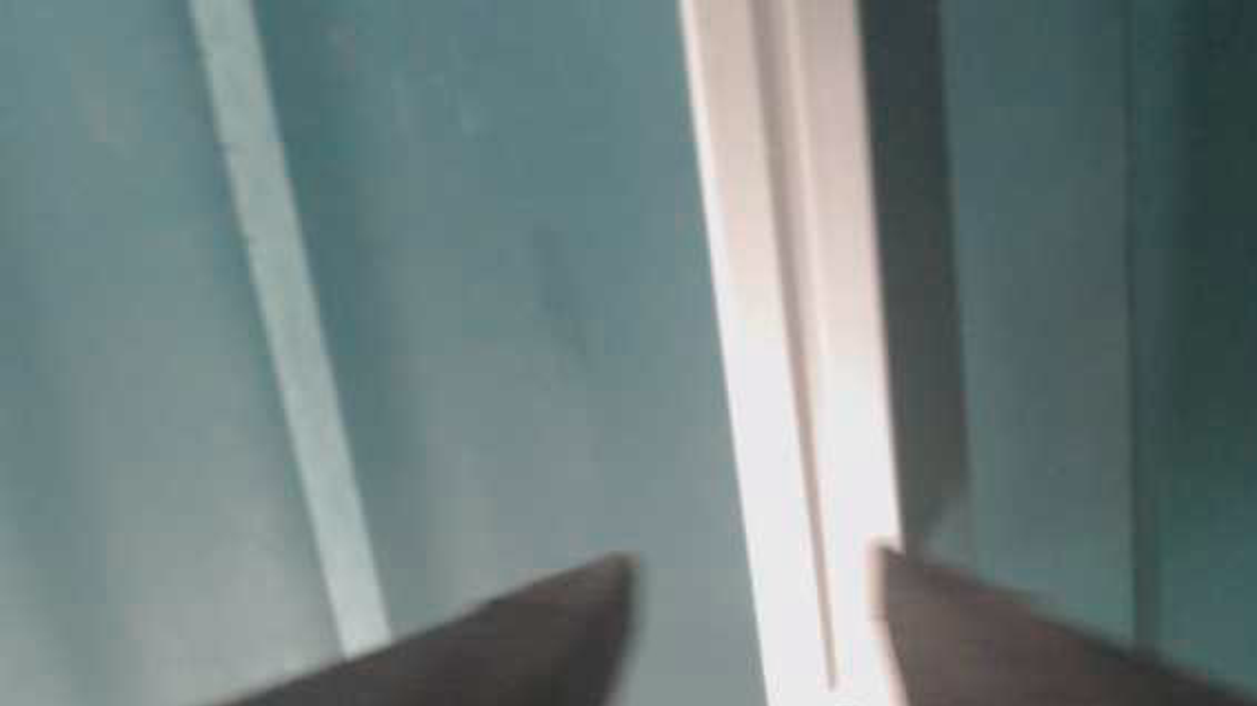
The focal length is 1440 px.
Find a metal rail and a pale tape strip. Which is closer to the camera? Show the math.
Metal rail: at (793, 378), depth ≈ 25.9 cm
Pale tape strip: at (292, 356), depth ≈ 31.3 cm
Comparison: 25.9 < 31.3
Closer to the camera: metal rail
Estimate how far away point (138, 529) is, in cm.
32.7
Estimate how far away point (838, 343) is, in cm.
25.7
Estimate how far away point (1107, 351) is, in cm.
31.5
